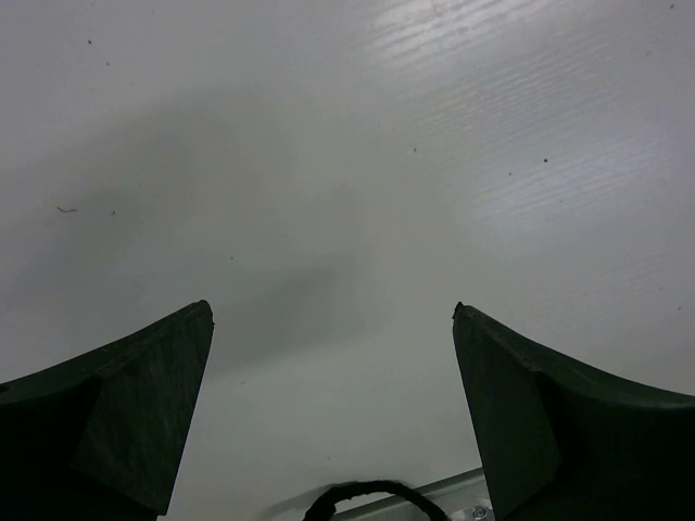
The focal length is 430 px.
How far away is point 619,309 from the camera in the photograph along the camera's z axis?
27.3 centimetres

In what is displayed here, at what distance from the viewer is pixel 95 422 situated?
0.267 feet

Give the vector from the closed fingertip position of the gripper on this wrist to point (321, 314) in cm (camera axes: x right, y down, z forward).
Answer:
(-1.1, 1.4, 11.0)

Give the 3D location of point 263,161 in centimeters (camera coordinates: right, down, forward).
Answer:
(-4.6, -5.2, 22.1)

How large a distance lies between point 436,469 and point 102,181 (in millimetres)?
293

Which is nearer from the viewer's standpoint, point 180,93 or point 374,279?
point 180,93

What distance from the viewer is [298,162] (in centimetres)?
22.3

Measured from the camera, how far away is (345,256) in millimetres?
245

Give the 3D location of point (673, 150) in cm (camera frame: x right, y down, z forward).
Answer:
(17.9, -6.2, 23.4)

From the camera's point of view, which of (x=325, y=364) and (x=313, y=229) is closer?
(x=313, y=229)

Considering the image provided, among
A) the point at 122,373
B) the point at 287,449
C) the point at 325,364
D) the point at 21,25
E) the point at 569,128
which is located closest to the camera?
the point at 122,373

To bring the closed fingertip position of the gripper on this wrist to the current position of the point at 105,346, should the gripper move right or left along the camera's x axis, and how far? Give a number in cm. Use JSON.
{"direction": "left", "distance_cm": 5.3}

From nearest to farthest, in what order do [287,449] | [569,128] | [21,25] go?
[21,25] → [569,128] → [287,449]

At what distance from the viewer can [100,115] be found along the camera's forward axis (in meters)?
0.21

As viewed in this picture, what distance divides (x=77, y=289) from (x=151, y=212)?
0.07 meters

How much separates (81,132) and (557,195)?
0.25m

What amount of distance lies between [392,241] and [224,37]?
13.3cm

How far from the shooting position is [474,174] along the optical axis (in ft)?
0.76

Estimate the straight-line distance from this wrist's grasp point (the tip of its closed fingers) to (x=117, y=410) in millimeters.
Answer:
75

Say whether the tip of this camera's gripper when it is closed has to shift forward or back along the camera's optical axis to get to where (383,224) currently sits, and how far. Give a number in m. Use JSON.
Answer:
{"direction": "forward", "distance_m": 0.090}

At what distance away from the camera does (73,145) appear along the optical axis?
0.21m

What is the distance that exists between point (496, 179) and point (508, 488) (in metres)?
0.17

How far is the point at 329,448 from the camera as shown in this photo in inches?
11.91

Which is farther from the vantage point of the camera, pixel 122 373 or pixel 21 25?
pixel 21 25

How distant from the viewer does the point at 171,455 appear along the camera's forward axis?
0.12m

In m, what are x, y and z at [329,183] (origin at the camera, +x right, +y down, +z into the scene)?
(-0.012, -0.041, 0.228)

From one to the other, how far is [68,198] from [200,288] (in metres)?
0.08
